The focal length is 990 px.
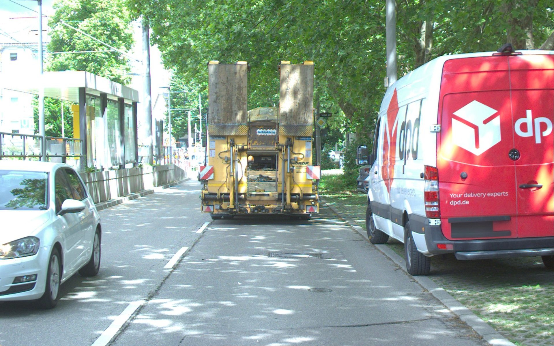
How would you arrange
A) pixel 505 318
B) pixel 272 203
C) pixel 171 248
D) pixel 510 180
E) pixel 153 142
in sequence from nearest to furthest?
pixel 505 318
pixel 510 180
pixel 171 248
pixel 272 203
pixel 153 142

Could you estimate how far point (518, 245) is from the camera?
10675mm

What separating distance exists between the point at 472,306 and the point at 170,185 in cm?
3308

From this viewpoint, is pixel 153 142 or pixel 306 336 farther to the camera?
pixel 153 142

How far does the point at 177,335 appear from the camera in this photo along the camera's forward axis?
841 cm

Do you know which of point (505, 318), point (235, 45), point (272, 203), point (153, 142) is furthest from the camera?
point (153, 142)

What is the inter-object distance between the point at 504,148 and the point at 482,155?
246mm

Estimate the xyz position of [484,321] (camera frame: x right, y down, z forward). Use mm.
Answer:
(1902, 1372, 8997)

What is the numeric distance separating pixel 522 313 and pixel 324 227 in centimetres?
1183

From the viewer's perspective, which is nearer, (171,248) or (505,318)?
(505,318)

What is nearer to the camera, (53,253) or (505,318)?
(505,318)

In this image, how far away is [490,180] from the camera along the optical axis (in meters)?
10.7

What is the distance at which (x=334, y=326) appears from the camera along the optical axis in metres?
8.92

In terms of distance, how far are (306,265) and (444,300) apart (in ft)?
11.8

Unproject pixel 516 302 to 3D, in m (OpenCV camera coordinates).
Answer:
(2.42, 1.33, 9.90)

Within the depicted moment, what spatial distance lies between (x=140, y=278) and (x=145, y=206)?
16.2 metres

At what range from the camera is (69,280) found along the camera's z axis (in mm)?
10105

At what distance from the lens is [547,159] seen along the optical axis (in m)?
10.7

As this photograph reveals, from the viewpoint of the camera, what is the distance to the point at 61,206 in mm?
11592

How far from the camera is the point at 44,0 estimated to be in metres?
21.9

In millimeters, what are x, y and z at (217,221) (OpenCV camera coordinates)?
(-1300, 1187, 22517)

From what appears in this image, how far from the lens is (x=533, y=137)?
421 inches

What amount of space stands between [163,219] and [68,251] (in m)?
13.1
